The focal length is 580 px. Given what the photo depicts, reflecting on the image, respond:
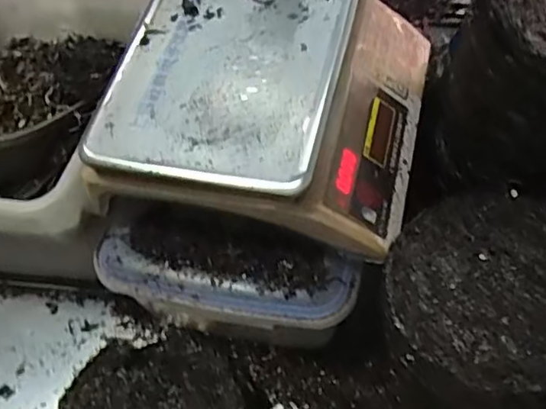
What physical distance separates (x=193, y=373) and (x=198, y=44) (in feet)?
1.22

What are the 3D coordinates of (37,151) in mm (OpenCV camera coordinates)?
(-289, -62, 739)

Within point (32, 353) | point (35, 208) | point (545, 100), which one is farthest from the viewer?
point (32, 353)

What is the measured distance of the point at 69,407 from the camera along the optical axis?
0.65 meters

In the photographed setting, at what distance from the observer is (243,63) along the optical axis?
637 millimetres

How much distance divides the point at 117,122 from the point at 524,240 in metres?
0.42

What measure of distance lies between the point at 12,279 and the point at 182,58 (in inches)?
17.01

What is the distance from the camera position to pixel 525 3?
583mm

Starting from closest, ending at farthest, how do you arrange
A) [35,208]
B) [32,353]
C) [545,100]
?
[545,100], [35,208], [32,353]

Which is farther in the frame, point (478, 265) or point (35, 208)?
point (35, 208)

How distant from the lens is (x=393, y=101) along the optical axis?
687 millimetres

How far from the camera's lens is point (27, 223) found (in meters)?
0.67

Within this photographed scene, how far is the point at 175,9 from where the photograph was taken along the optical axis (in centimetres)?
69.7

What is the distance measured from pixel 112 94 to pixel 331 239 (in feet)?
0.89

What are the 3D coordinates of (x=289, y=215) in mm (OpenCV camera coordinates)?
(17, 12, 575)

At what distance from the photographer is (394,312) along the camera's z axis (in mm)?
550

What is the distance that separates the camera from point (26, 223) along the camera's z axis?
66.8 centimetres

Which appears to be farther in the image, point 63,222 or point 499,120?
point 63,222

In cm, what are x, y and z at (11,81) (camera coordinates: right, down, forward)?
(-36.4, -16.8, 85.0)

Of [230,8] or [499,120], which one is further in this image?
[230,8]

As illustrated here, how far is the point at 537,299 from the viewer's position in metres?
0.54

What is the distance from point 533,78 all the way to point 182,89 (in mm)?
347

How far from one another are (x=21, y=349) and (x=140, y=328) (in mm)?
160
